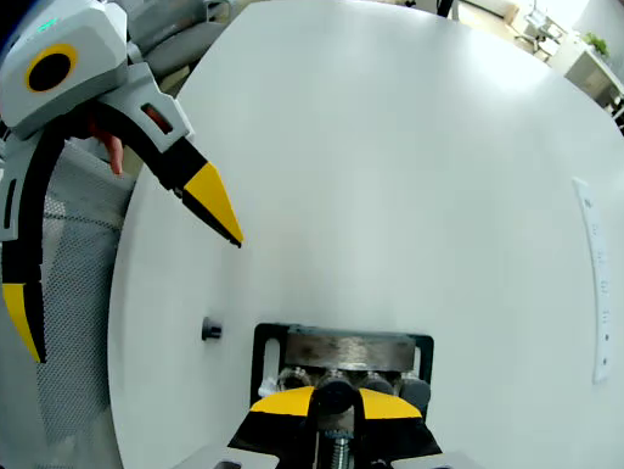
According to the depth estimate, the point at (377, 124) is 0.249 meters from the camera.
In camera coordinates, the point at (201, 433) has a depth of 0.156 meters.
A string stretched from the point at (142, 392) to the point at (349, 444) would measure 0.188 meters.
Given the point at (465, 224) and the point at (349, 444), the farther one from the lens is the point at (465, 224).
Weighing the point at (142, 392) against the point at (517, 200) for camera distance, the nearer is the point at (142, 392).
